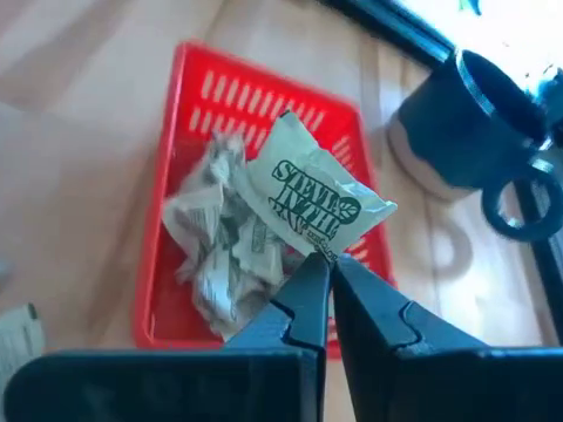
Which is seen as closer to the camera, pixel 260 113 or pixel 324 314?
pixel 324 314

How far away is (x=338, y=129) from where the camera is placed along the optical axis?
0.242 metres

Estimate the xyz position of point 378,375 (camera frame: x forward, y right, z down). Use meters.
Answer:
(0.069, 0.018, 0.030)

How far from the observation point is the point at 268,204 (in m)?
0.116

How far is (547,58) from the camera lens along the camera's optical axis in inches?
131.77

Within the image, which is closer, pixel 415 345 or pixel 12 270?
pixel 415 345

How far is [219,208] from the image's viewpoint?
180 millimetres

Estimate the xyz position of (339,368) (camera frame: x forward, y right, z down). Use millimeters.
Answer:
(208, 32, 86)

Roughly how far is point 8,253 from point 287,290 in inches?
5.67

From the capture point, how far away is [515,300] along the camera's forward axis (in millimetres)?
309

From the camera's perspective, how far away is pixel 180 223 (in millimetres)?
175

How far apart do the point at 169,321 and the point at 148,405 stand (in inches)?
5.89

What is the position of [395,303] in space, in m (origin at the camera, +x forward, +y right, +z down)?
(0.074, 0.023, 0.018)

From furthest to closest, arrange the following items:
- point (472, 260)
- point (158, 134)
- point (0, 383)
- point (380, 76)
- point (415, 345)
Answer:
point (380, 76) → point (472, 260) → point (158, 134) → point (0, 383) → point (415, 345)

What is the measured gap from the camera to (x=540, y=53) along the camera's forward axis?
340.5 cm

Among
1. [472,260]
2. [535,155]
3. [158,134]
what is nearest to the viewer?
[158,134]

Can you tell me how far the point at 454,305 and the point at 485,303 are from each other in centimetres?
3.6

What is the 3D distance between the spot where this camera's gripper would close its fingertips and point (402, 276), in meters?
0.172

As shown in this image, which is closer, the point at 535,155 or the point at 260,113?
the point at 260,113

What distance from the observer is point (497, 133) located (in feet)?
0.859

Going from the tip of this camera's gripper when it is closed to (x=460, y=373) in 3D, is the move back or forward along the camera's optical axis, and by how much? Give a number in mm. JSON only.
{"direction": "back", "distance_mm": 67}

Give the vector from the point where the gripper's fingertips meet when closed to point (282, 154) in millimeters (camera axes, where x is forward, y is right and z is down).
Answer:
(6, -16, -35)

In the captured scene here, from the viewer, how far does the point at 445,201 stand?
13.04 inches

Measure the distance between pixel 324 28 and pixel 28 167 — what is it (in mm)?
302

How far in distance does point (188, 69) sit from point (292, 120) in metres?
0.109

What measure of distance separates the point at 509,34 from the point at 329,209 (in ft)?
13.113

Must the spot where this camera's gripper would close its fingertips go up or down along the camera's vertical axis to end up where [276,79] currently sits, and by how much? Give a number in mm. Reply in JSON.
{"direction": "up", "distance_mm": 92}
